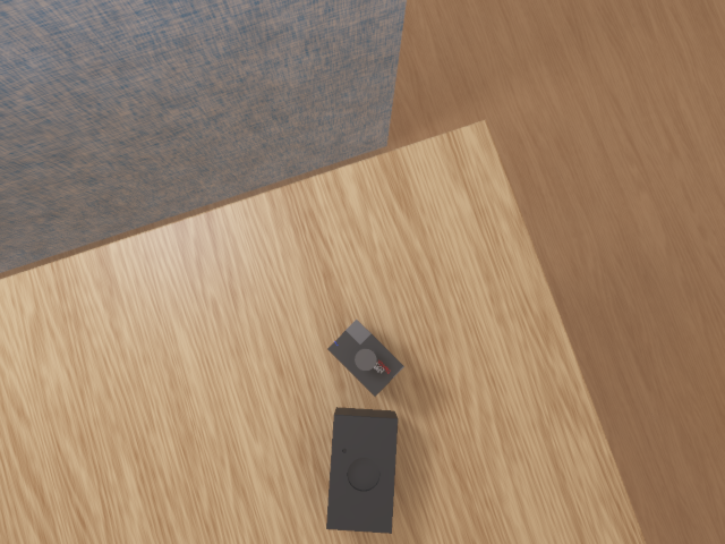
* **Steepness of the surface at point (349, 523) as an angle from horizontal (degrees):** 0 degrees
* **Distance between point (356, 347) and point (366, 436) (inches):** 3.8 in
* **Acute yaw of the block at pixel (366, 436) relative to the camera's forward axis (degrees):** 3 degrees
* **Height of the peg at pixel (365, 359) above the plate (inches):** 0.8 in
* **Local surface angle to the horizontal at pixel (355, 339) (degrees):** 0 degrees
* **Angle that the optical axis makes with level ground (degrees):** 84 degrees
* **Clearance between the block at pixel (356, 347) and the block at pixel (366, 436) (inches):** 0.9 in
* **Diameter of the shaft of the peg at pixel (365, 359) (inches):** 0.9 in
